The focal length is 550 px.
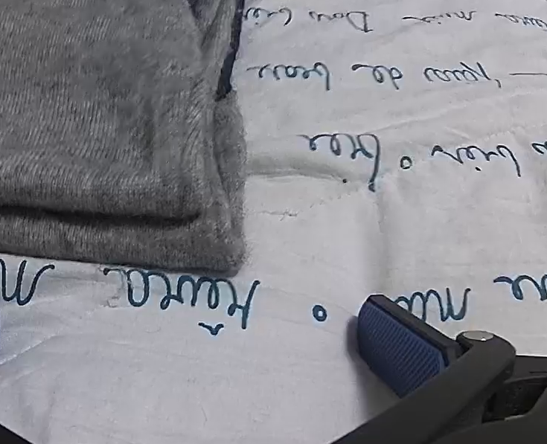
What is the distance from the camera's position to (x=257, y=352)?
12.7 cm

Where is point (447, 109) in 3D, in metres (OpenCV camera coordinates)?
(0.069, -0.042, 0.206)

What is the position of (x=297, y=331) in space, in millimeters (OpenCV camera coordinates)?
(6, 26, 132)

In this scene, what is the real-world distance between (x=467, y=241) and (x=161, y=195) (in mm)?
88

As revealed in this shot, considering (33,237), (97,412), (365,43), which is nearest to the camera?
(97,412)

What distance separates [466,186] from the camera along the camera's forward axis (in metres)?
0.171

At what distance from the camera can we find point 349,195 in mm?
168

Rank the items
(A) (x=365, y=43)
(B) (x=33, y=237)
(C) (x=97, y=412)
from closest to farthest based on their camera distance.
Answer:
(C) (x=97, y=412), (B) (x=33, y=237), (A) (x=365, y=43)

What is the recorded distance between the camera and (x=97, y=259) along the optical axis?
13.5 centimetres

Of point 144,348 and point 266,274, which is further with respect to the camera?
point 266,274

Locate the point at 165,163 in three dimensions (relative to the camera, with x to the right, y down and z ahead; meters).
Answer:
(-0.026, -0.014, 0.132)

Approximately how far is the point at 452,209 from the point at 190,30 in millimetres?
100

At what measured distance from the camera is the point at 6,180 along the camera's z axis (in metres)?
0.127

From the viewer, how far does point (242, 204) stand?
6.15 inches

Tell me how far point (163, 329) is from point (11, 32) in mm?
129

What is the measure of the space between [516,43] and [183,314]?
228 millimetres

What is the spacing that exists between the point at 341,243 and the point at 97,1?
127 mm

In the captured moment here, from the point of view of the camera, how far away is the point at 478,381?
77 millimetres

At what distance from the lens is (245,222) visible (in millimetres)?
155

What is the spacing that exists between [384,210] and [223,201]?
0.052 metres

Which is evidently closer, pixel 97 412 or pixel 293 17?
pixel 97 412

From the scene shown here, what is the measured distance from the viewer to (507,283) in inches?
5.61
